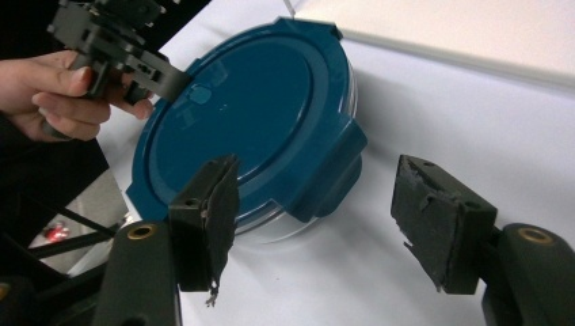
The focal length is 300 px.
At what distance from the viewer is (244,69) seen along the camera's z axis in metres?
0.18

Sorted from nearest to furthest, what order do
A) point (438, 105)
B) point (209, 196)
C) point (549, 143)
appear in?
point (209, 196) → point (549, 143) → point (438, 105)

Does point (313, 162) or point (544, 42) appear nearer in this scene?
point (313, 162)

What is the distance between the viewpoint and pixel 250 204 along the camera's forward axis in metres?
0.13

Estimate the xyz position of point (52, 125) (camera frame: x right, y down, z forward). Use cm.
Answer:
(-19.8, -3.1, 24.6)

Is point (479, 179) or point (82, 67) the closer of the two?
point (479, 179)

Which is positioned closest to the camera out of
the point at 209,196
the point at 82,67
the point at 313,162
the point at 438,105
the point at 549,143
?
the point at 209,196

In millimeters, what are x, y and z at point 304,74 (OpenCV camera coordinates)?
(9, -47, 156)

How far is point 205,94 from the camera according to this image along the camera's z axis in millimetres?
188

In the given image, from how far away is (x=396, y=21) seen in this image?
22.7 centimetres

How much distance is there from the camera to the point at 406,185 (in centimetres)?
8.9

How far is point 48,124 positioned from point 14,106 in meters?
0.03

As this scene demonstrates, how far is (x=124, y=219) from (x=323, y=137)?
4.806ft

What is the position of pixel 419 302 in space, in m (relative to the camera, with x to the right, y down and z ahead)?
(0.064, 0.067, 0.141)

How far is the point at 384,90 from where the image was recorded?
0.22m

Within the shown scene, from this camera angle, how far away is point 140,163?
7.23 inches

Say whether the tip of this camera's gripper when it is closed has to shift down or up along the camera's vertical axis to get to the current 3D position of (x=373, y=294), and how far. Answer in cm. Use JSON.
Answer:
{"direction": "down", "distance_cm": 6.1}

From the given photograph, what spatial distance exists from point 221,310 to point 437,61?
0.22m

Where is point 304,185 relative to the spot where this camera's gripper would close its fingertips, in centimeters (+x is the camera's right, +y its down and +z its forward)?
(-0.1, 0.3, 1.2)

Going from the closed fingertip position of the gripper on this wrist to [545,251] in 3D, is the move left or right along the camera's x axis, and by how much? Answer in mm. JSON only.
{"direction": "right", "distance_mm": 41}

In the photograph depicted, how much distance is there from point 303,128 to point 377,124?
84mm

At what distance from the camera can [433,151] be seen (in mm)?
176

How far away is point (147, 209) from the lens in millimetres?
161

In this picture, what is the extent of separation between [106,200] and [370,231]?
1.64m

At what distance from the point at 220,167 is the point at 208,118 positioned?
94 millimetres

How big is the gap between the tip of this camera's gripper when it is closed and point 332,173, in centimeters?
2.3
